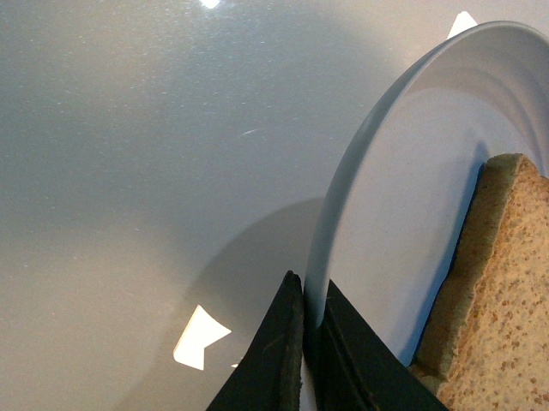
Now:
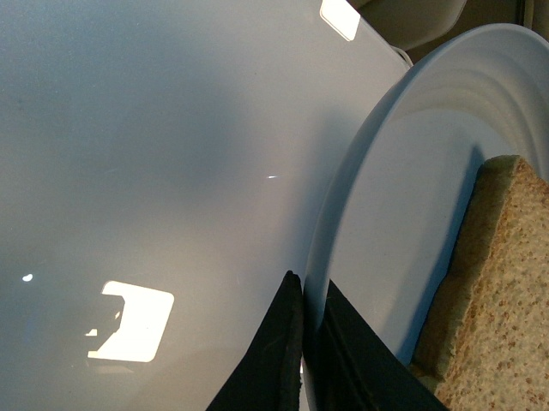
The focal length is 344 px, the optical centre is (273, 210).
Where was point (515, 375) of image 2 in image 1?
moved
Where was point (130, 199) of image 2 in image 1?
hidden
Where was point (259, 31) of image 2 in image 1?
out of view
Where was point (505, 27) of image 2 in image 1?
moved
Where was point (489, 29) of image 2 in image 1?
moved
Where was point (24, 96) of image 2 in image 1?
hidden
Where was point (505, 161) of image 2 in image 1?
moved
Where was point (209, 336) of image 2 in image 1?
out of view
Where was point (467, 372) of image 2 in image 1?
moved
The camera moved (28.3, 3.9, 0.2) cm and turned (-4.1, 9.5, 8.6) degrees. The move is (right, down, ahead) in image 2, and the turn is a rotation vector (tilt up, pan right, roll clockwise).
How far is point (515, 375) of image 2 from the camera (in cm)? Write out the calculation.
Same point in image 1: it moved, so can't triangulate
Estimated depth ≈ 13.4 cm
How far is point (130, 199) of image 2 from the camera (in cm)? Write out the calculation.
Same point in image 1: hidden, so can't triangulate
Estimated depth ≈ 32.9 cm
